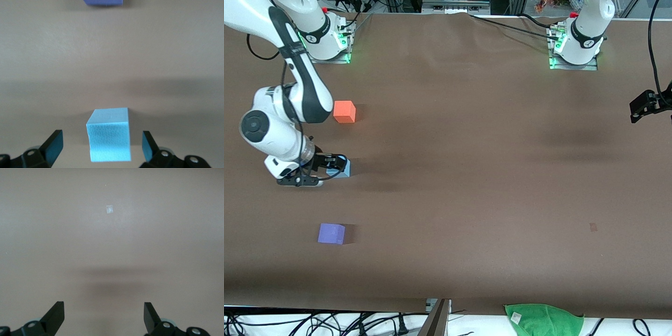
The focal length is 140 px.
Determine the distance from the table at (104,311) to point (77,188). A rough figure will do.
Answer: About 521 mm, straight-line.
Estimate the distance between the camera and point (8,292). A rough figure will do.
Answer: Looks like 593 mm.
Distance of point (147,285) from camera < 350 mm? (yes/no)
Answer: No.
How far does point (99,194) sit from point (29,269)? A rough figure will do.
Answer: I get 433 mm.
